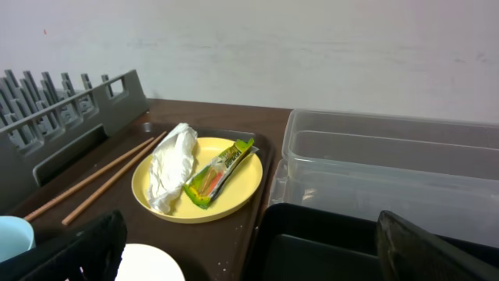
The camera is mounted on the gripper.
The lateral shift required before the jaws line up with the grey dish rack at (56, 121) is 0.30 m to the left.
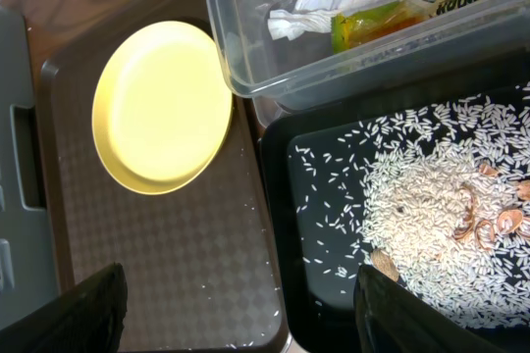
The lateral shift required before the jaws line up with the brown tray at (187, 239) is 0.05 m to the left.
